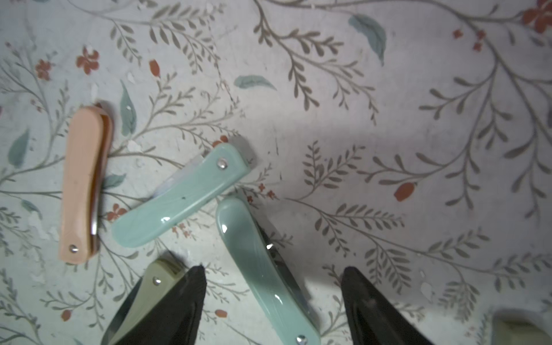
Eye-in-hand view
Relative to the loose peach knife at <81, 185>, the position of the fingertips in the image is lower.
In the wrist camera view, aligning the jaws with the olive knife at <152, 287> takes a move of 78 millimetres to the left and 30 millimetres down.
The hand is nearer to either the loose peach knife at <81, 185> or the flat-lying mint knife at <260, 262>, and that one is the flat-lying mint knife.
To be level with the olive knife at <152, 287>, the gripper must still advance 16 millimetres.
